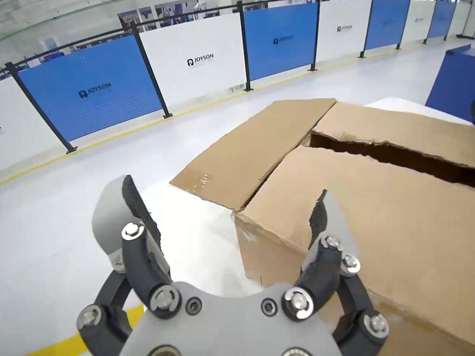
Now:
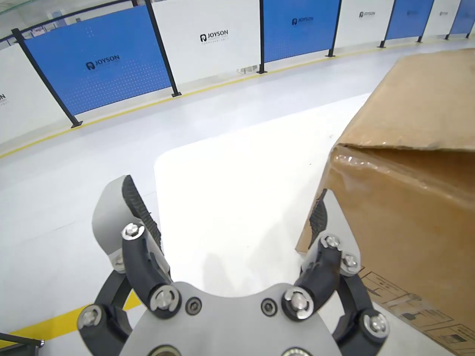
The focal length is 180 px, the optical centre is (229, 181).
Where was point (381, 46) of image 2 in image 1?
[361, 56]
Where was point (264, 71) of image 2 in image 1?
[250, 88]
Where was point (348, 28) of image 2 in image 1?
[328, 43]
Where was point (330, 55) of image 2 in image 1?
[312, 69]
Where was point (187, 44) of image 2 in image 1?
[176, 69]
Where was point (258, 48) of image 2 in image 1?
[243, 68]
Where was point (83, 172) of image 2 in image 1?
[79, 198]
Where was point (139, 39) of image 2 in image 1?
[129, 67]
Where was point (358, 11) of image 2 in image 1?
[336, 26]
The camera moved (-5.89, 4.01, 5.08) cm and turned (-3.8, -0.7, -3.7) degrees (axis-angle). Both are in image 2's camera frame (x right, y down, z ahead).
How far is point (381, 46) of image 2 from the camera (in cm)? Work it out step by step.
In image 1: (361, 56)
Lens distortion: too large to triangulate
Depth ≈ 331.8 cm
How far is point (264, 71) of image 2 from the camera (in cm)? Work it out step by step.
In image 1: (250, 88)
Lens distortion: small
Without the rotation = (250, 88) rotated by (3.8, 0.7, 3.7) degrees = (260, 74)
Shift in x = 260 − 264 = -4 px, too small to triangulate
Depth ≈ 274.5 cm
